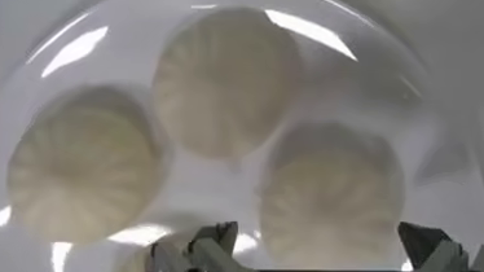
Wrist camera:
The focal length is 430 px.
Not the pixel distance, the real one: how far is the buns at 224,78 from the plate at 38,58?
About 115 mm
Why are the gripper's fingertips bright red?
They aren't red; they're dark, nearly black.
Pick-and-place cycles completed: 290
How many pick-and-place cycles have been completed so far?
290 cycles
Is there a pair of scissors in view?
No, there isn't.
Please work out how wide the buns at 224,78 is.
About 75 mm
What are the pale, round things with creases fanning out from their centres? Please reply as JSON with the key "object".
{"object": "buns"}
